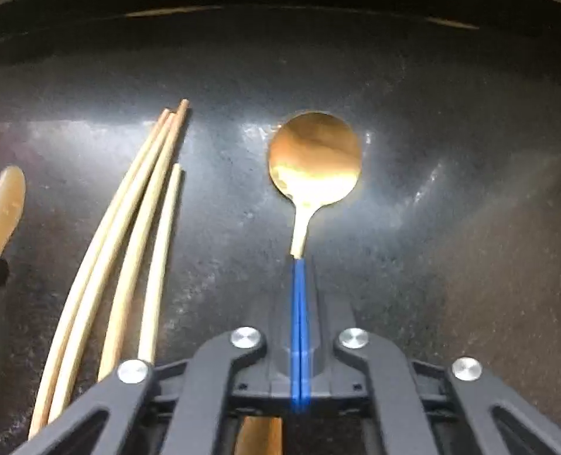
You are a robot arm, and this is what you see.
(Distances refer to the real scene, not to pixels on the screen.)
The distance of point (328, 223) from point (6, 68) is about 28 centimeters.
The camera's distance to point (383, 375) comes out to 7 centimeters.
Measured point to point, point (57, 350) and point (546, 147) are 27 centimeters apart.
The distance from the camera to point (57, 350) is 14 centimeters.
